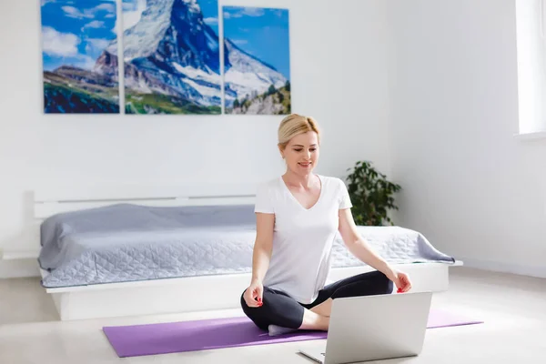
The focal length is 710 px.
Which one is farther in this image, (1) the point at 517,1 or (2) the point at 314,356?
(1) the point at 517,1

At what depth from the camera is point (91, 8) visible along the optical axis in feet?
18.0

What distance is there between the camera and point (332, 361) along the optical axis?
2.33 metres

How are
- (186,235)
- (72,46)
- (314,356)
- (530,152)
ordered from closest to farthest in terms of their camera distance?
(314,356), (186,235), (530,152), (72,46)

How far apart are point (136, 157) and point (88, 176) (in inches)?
15.4

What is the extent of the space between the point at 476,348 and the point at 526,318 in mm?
666

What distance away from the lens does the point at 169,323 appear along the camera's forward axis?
10.5ft

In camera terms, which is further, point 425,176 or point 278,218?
point 425,176

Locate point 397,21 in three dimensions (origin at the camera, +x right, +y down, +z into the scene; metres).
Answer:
(1.09, -1.41, 6.20)

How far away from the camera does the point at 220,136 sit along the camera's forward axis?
5.82m

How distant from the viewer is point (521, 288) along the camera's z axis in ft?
13.0

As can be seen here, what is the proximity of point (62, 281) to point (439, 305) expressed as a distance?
1.84 meters

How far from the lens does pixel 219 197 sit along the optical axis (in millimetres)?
5746

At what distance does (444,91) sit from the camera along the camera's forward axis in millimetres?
5488

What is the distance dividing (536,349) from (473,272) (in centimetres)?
235

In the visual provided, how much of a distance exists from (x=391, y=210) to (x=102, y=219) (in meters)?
2.66

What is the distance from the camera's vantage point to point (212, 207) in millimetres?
5238

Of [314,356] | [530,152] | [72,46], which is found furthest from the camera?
[72,46]

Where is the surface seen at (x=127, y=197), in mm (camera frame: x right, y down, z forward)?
(-1131, 117, 5504)

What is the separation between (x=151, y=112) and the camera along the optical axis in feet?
18.5

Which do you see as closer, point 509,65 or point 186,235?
point 186,235

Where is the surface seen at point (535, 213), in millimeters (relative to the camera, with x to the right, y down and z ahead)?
(1682, 201, 4523)

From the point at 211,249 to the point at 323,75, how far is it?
114 inches
